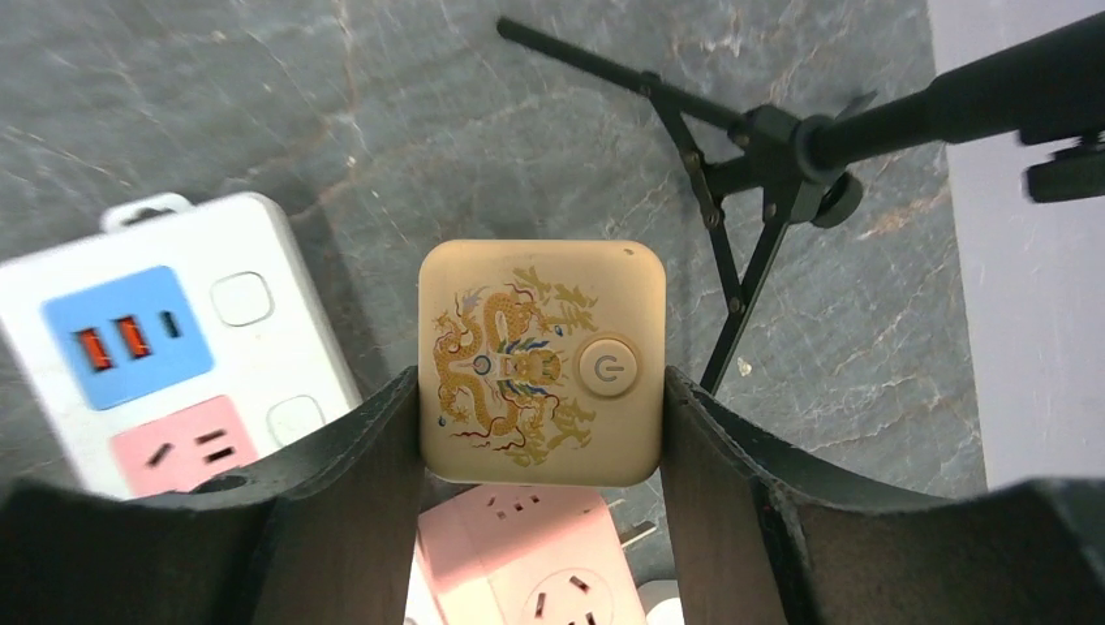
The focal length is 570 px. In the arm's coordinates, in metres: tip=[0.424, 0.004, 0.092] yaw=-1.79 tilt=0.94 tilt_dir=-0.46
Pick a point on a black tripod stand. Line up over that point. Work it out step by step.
Black tripod stand: at (1030, 90)
Spot straight below the gripper: (543, 377)
Error right in the picture: about 0.093 m
Error up in the picture: about 0.066 m
Picture right, in the arm's axes = (cos(yaw), sin(yaw)) = (cos(-1.79), sin(-1.79)) = (-0.217, -0.976)
Picture up, in the arm's axes = (-sin(yaw), cos(yaw)) = (0.976, -0.217)
Move = error right * picture right + error up * picture up = 0.093 * (-0.217, -0.976) + 0.066 * (0.976, -0.217) = (0.044, -0.105) m
Goal = tip + move = (0.424, 0.004) + (0.044, -0.105) = (0.468, -0.101) m
Length of the move = sqrt(0.044^2 + (-0.105)^2) = 0.114 m
Lined up before moving (within 0.02 m)? 0.114 >= 0.02, so no
